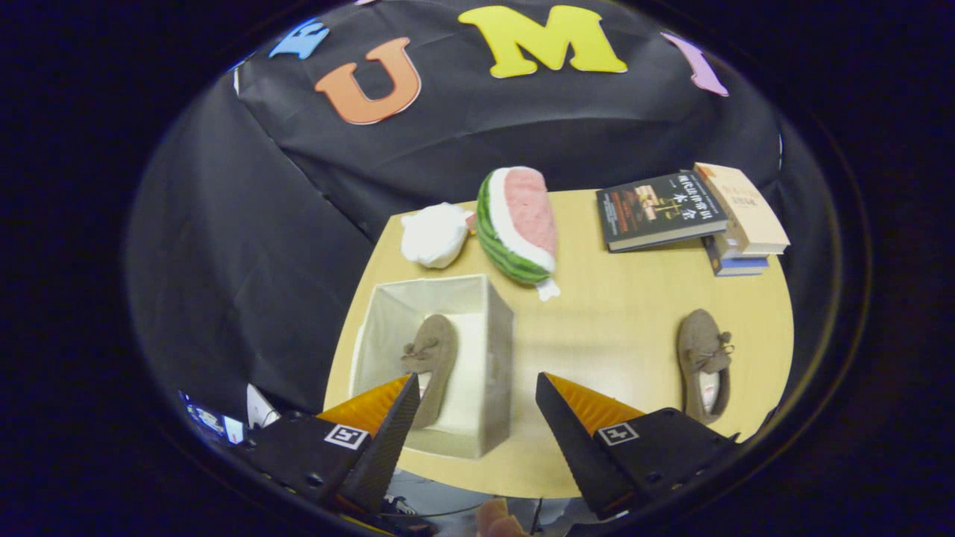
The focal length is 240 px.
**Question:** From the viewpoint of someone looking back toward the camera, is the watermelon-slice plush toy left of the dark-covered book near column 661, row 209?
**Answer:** no

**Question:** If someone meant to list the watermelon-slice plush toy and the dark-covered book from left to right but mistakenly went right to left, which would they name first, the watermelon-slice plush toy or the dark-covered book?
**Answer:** the dark-covered book

